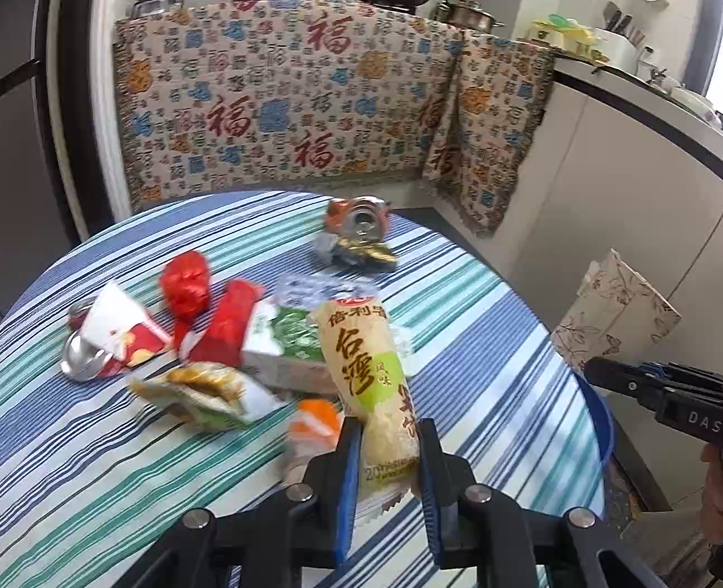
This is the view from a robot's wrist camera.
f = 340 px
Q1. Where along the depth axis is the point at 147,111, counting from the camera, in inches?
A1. 25.3

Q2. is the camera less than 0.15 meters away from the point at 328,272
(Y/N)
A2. N

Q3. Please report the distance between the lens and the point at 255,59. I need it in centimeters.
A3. 67.4

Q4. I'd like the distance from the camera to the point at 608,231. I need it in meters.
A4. 0.627

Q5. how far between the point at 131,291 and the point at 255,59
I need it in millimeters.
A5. 686

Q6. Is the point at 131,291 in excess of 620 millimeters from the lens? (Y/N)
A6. N

